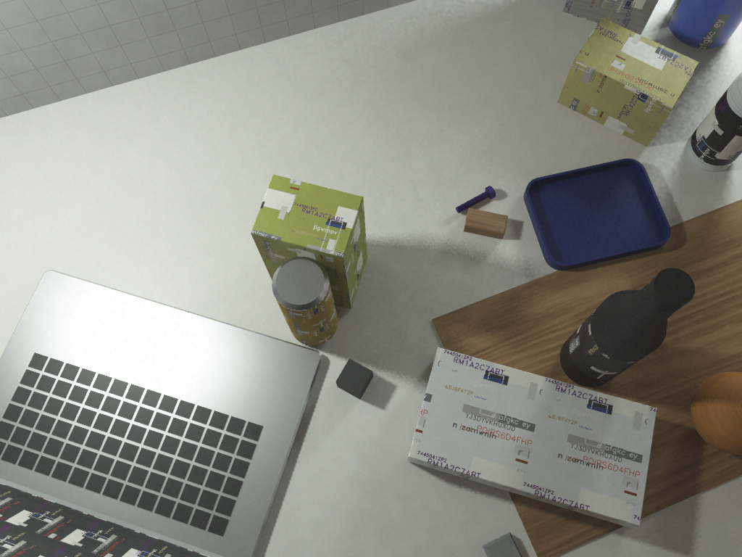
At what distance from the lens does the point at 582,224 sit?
776 millimetres

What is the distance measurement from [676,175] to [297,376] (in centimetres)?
50.1

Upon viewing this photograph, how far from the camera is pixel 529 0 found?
2.940 feet

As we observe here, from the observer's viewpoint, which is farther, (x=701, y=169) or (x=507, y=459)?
(x=701, y=169)

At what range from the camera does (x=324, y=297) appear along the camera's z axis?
0.621m

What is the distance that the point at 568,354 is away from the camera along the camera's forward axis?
2.269ft

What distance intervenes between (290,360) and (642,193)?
44.8 cm

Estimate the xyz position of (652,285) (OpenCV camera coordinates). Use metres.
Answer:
(0.213, 0.005, 0.512)

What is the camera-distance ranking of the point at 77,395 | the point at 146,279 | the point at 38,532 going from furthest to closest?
1. the point at 146,279
2. the point at 77,395
3. the point at 38,532

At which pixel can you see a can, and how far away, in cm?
(306, 300), 61.4 cm

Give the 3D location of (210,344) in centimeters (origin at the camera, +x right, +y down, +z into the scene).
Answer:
(-17.3, 7.1, 72.7)

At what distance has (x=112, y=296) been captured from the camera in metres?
0.749

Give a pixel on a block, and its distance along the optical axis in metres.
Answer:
[354, 378], 0.695 metres

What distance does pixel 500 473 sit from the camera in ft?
2.122

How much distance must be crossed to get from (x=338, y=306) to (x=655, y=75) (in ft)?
1.438

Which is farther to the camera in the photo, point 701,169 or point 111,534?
point 701,169

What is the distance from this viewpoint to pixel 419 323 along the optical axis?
0.743 m

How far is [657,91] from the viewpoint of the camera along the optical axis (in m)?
0.748

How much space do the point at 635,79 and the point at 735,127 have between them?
0.117m
